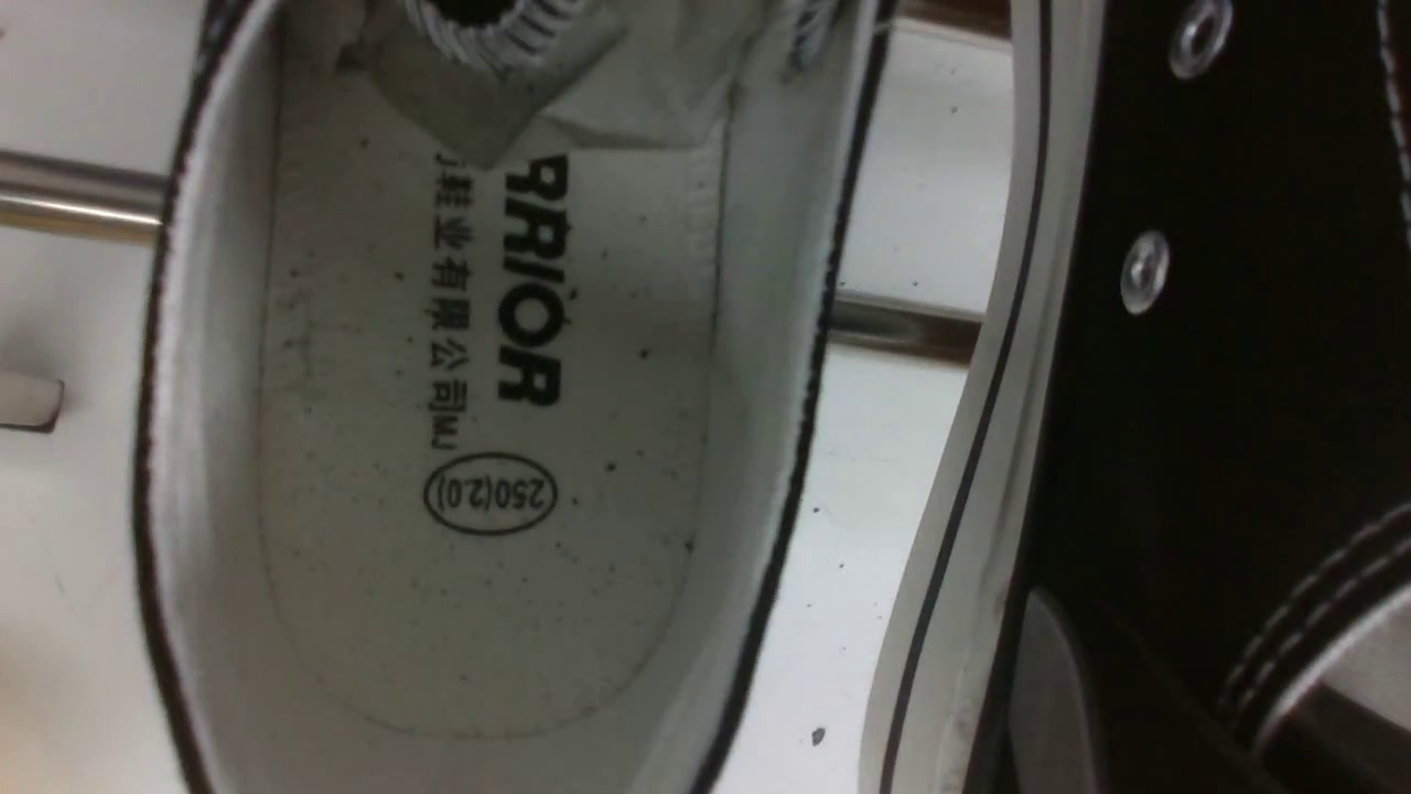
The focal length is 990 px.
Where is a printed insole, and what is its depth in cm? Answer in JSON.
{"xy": [492, 307], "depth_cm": 13.3}
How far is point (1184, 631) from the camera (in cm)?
9.1
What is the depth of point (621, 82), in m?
0.130
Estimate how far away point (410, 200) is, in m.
0.131
